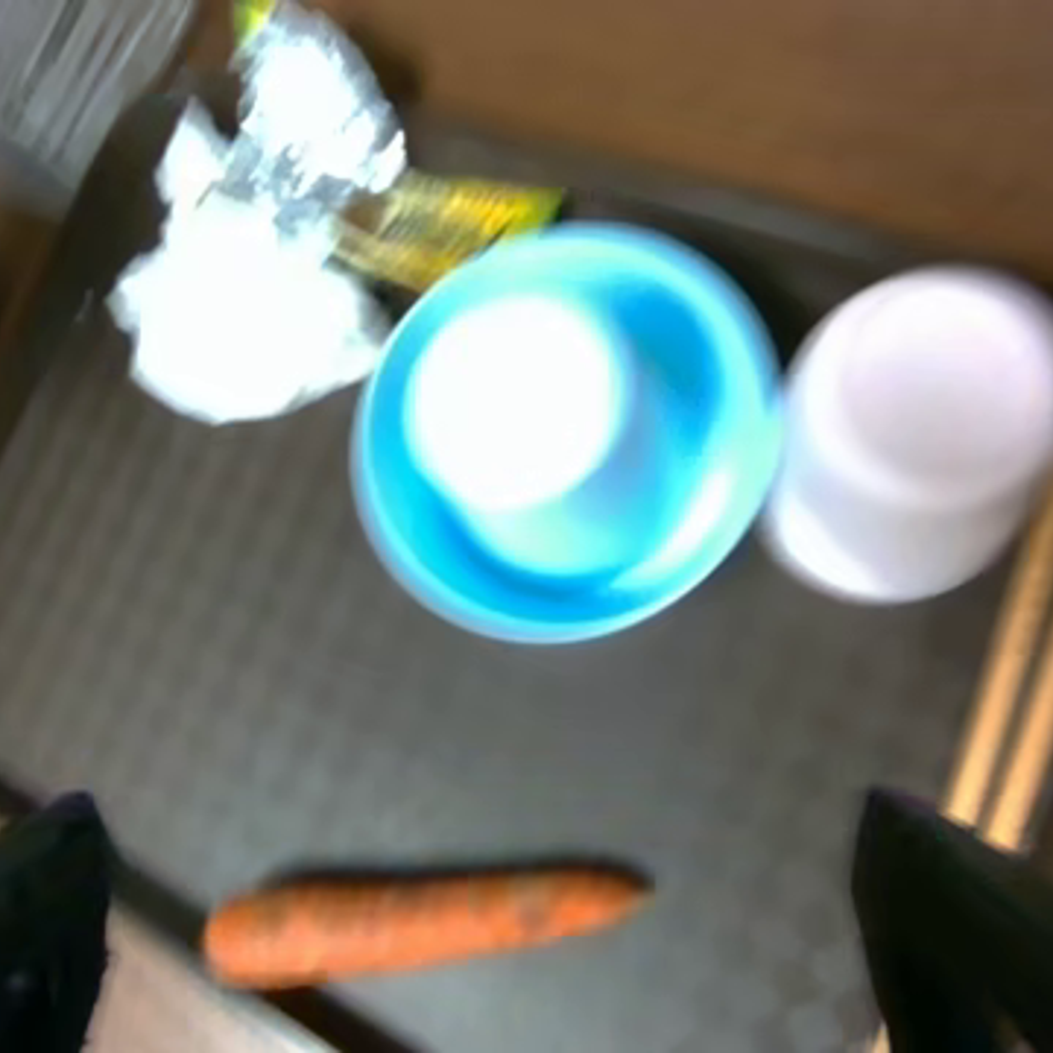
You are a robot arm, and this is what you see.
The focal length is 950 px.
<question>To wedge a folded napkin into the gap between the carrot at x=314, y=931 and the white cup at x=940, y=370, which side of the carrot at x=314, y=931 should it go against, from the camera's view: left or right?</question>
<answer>right</answer>
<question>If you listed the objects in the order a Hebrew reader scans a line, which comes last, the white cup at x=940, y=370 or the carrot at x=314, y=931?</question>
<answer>the carrot</answer>
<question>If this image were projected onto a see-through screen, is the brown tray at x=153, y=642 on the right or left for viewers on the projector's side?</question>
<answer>left</answer>
